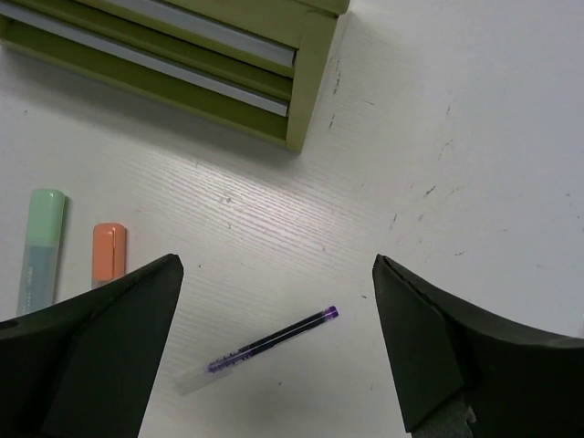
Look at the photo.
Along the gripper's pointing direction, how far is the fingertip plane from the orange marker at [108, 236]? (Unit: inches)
3.4
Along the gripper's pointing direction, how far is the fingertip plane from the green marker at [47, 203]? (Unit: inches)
4.1
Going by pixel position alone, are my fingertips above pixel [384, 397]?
yes
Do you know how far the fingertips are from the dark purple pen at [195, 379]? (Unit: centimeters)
18.6
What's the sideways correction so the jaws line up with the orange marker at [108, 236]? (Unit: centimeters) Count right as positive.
-13.8
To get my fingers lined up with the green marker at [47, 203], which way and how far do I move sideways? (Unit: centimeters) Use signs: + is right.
-18.5
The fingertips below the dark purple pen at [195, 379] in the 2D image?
no
